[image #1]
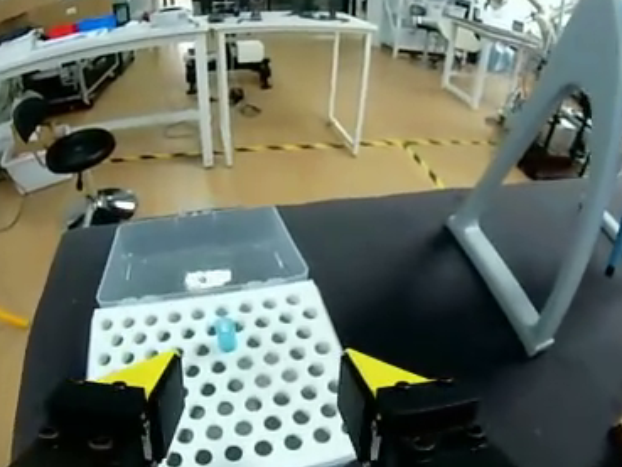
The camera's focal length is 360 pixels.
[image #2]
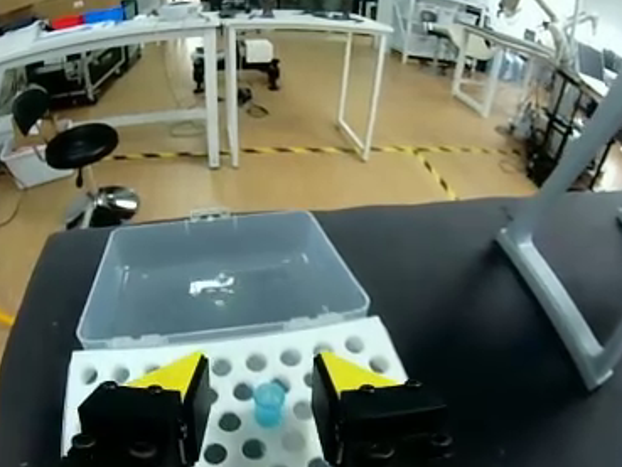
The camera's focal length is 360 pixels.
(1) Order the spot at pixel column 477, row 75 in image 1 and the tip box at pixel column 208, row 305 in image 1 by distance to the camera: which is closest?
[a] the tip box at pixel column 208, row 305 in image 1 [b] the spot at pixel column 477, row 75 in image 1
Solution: a
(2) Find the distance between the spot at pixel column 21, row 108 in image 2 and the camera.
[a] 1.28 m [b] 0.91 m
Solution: b
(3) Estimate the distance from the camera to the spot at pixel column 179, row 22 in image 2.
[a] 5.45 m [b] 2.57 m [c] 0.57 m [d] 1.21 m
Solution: d
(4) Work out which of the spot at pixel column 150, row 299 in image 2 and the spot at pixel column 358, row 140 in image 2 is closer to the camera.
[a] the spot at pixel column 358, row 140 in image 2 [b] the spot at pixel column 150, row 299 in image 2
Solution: b
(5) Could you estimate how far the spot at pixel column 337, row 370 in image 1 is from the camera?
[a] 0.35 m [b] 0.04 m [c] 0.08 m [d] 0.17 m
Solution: d
